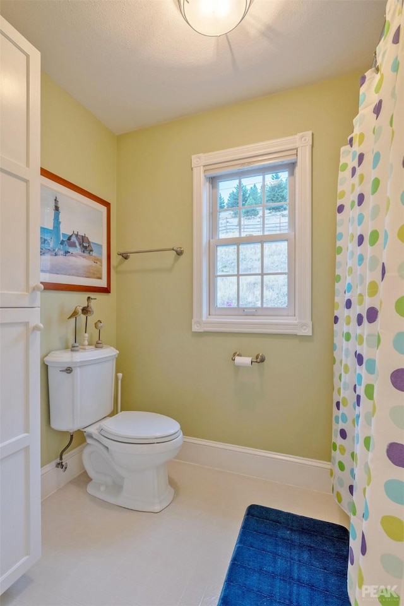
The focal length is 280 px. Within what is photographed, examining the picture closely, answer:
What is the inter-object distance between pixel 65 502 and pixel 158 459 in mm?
612

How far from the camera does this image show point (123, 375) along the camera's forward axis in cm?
219

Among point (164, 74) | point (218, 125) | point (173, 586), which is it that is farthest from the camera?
point (218, 125)

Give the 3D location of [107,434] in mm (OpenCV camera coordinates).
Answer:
(-510, 711, 1521)

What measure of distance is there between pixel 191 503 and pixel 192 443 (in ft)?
1.41

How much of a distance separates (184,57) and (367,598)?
88.1 inches

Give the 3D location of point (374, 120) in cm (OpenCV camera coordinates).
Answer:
(65, -69, 107)

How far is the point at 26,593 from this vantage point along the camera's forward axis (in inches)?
41.8

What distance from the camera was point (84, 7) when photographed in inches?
50.7

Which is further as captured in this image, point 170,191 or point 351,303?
point 170,191

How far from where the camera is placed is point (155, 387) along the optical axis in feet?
6.88

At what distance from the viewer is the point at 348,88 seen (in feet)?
5.39

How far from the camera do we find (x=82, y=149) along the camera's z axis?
1.90m

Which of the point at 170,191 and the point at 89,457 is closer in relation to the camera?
the point at 89,457

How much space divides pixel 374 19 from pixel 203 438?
8.20 ft

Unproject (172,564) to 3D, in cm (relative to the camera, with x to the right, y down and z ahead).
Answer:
(-12, 111, 119)

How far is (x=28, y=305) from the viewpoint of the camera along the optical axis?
1.08m

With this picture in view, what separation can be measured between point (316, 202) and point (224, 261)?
2.28ft

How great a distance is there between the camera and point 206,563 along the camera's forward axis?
120 centimetres

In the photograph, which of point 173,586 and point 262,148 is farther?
point 262,148

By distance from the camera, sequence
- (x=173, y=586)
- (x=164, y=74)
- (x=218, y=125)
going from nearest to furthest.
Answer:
(x=173, y=586), (x=164, y=74), (x=218, y=125)

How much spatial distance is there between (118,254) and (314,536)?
2078 mm

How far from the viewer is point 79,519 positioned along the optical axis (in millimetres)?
1437
